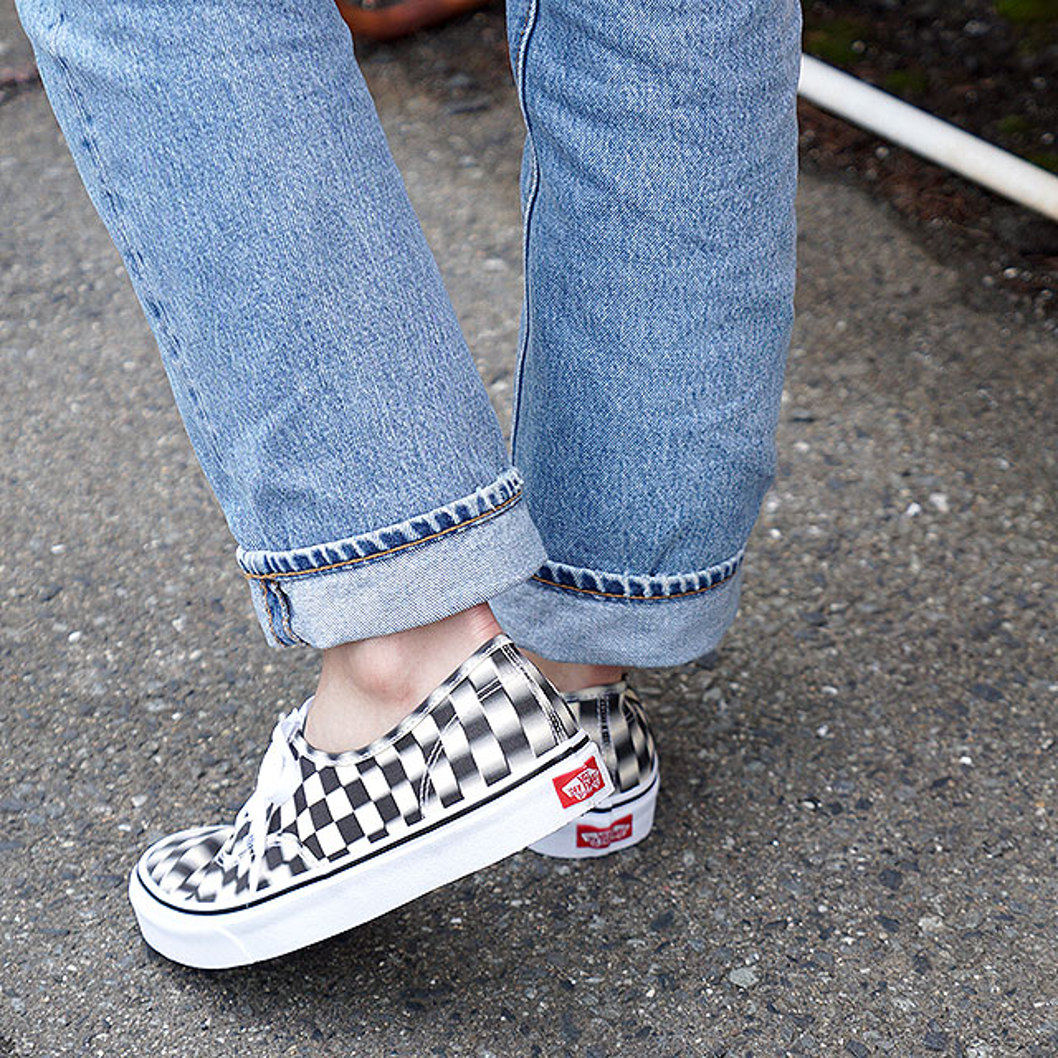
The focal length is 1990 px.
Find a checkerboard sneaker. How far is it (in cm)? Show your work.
Position in the image: (374, 817)
Edge pixels: (142, 929), (572, 721)
Size in the image = sqrt((572 - 142)**2 + (929 - 721)**2) = 478 px
Real size ~ 25.8 cm
Distance = focal length * real size / size in the image = 1990 * 25.8 / 478 = 107.4 cm
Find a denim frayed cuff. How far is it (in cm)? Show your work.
Position in the image: (395, 572)
Edge pixels: (257, 612), (534, 529)
Size in the image = sqrt((534 - 257)**2 + (612 - 529)**2) = 289 px
Real size ~ 14.8 cm
Distance = focal length * real size / size in the image = 1990 * 14.8 / 289 = 101.9 cm
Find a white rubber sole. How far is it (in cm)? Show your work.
Position in the image: (381, 870)
Edge pixels: (162, 953), (609, 781)
Size in the image = sqrt((609 - 162)**2 + (953 - 781)**2) = 479 px
Real size ~ 25.9 cm
Distance = focal length * real size / size in the image = 1990 * 25.9 / 479 = 107.6 cm
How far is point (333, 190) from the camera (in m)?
0.972
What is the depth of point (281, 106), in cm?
95.8
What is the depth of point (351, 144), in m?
0.979
